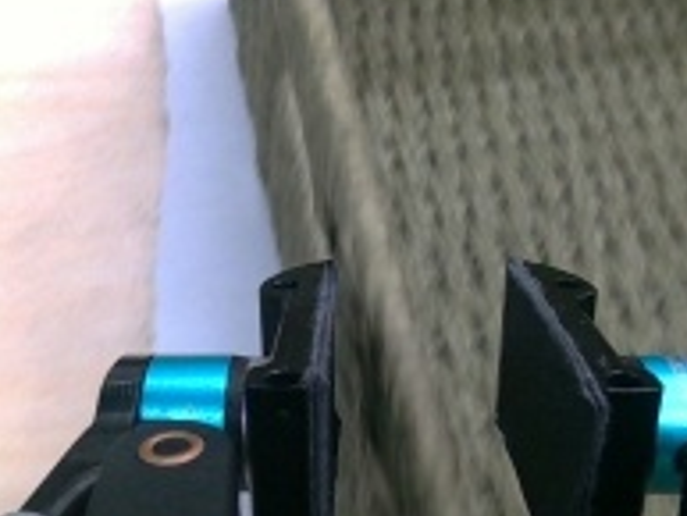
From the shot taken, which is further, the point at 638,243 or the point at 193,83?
the point at 193,83

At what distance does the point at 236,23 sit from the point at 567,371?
10.06 inches

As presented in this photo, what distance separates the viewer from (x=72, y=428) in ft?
0.758

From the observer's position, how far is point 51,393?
23.9cm

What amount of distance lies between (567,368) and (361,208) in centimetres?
5.4

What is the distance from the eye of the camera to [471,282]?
8.84 inches

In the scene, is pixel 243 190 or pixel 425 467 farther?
pixel 243 190

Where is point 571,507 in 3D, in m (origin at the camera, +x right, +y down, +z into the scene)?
(0.025, 0.027, 0.081)

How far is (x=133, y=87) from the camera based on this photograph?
0.329 meters

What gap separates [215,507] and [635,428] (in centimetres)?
4.2

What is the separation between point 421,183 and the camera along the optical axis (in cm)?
24.9

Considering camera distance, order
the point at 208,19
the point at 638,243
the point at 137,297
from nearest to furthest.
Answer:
1. the point at 638,243
2. the point at 137,297
3. the point at 208,19

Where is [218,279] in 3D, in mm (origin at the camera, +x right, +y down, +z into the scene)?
(-39, 7, 247)

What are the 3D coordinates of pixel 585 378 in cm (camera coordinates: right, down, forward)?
(2.6, 1.3, 8.1)

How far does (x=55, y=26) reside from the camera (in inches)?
14.05

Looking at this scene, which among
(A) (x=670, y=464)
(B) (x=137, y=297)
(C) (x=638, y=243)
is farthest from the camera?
(B) (x=137, y=297)

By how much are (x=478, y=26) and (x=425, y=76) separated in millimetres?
36

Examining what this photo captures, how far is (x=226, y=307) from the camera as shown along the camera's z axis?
240 millimetres

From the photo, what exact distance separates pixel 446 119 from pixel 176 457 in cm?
21.2

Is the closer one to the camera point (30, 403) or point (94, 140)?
point (30, 403)

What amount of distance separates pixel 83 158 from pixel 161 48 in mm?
69

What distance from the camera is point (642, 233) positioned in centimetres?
23.6

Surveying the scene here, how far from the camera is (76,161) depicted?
30.3 cm
